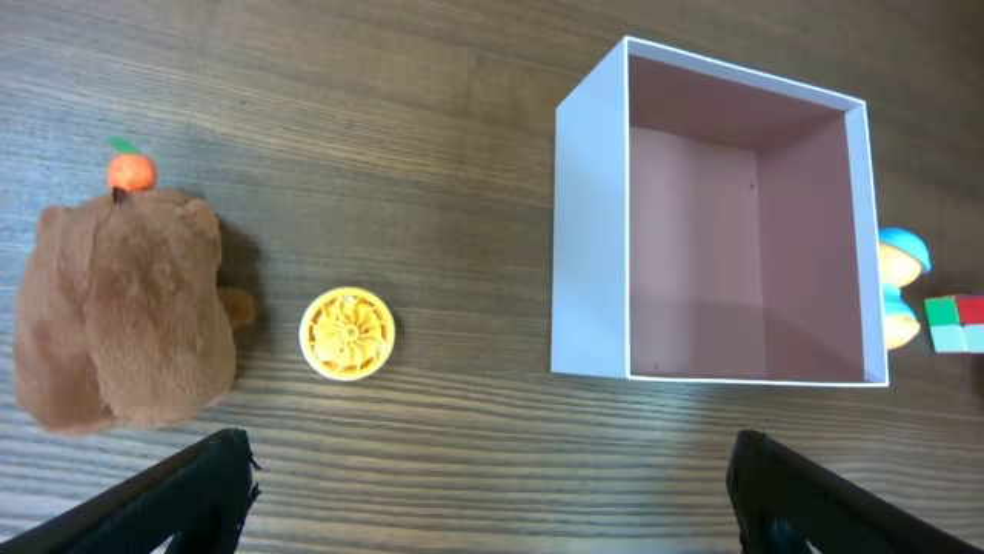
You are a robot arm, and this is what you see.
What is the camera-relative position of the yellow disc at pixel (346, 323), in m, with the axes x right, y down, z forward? (-0.080, 0.025, 0.272)
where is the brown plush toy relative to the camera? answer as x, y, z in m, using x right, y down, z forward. (-0.144, 0.027, 0.193)
